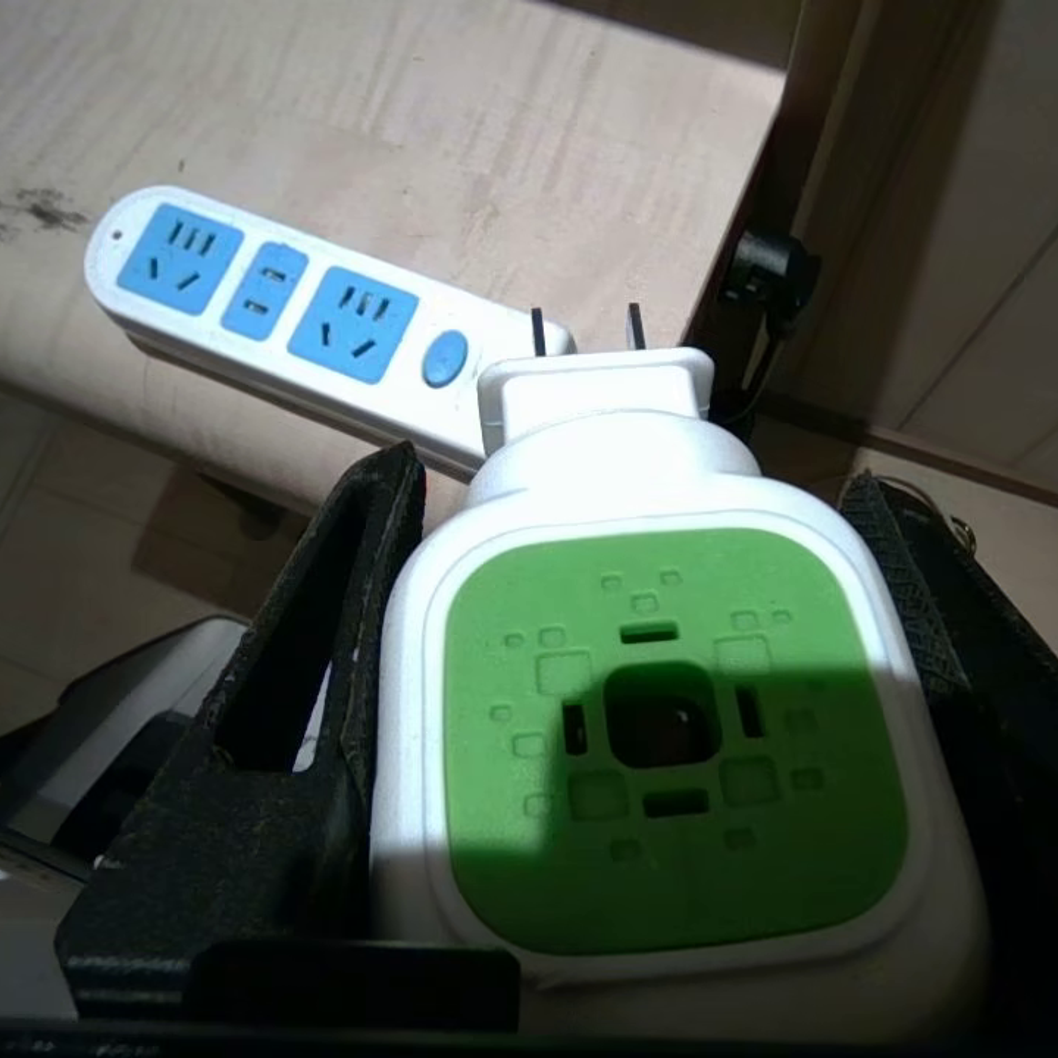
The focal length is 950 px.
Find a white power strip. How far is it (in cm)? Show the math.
Position in the image: (301, 318)
Edges: (276, 397), (332, 244)
Span in pixels = sqrt((332 - 276)^2 + (397 - 244)^2) = 163 px
Actual span ≈ 5.7 cm
Depth = focal length * actual span / span in pixels = 950 * 5.7 / 163 = 33.2 cm
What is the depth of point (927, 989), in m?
0.072
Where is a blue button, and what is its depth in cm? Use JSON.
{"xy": [445, 354], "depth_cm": 31.4}
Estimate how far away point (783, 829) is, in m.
0.078
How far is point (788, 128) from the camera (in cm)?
37.2
